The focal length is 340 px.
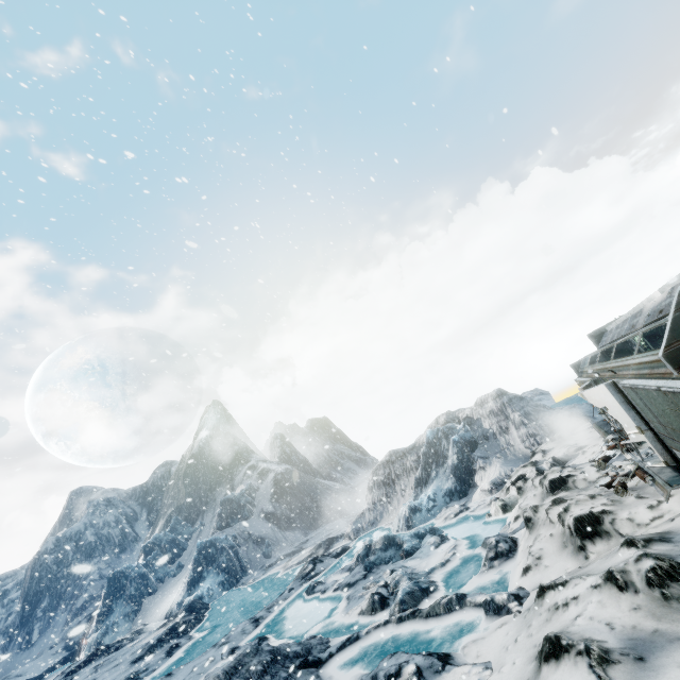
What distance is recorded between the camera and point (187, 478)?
65.9 meters

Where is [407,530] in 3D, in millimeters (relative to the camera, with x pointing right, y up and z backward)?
(4580, -12945, -23078)

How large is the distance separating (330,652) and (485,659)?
6.23 metres

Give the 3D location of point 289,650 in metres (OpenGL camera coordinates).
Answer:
(-1.76, -10.86, -11.88)

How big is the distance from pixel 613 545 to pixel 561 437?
14.5 metres

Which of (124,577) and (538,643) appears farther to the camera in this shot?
(124,577)

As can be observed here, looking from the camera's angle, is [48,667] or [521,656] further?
[48,667]

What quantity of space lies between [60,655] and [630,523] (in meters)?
78.8

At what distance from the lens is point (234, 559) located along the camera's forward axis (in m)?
41.2

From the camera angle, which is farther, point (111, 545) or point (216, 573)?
point (111, 545)

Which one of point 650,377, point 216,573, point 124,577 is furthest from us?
point 124,577

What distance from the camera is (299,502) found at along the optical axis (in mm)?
51156

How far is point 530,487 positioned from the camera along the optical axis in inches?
639

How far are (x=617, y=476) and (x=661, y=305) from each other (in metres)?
5.59

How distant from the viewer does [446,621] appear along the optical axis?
10305mm

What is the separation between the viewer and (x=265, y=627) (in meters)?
18.8

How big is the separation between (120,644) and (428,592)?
3687cm

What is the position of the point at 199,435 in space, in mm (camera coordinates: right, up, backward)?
(-32297, -21816, -78000)

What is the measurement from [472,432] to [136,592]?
47.3 meters

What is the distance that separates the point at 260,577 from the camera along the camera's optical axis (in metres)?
34.9

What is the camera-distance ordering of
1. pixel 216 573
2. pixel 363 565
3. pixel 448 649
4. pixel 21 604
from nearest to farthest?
pixel 448 649 → pixel 363 565 → pixel 216 573 → pixel 21 604

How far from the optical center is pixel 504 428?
26391 mm

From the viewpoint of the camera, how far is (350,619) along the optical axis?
1387 cm
